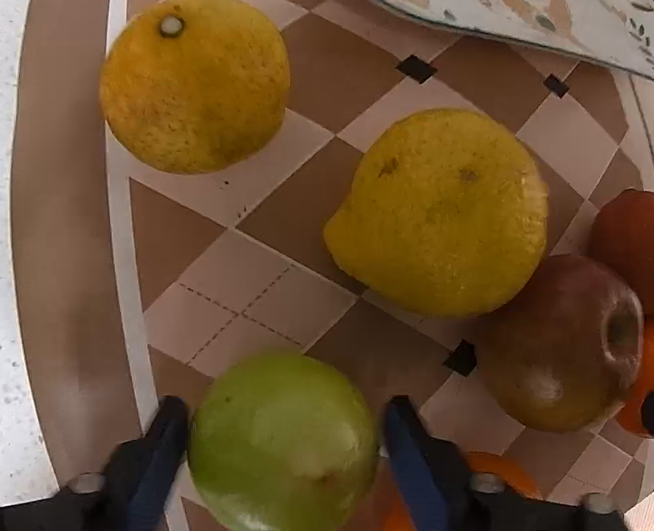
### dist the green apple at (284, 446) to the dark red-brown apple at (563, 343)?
About 8.5 centimetres.

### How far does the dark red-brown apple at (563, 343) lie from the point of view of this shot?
About 10.5 centimetres.

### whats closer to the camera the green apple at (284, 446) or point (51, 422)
The green apple at (284, 446).

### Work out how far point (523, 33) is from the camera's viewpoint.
About 14.9 centimetres.

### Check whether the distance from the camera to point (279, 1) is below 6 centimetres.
No.

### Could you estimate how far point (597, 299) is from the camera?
About 10.6 centimetres.

